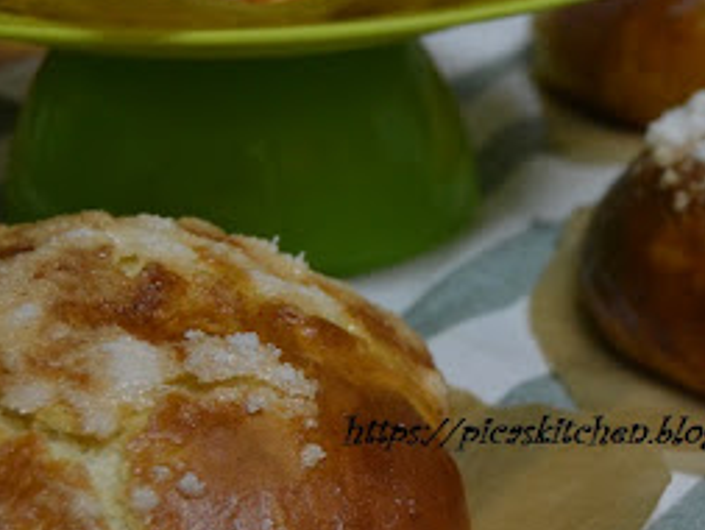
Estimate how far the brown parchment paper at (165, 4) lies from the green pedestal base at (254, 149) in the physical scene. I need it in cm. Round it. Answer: 7 cm.
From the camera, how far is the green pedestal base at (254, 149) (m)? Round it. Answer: 0.68 m.
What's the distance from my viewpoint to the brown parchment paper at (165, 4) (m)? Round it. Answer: 0.62 m.
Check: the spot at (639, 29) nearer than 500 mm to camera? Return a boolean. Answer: False
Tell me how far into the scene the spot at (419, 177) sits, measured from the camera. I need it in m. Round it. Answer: 0.71 m.
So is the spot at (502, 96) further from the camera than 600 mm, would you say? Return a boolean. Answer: True
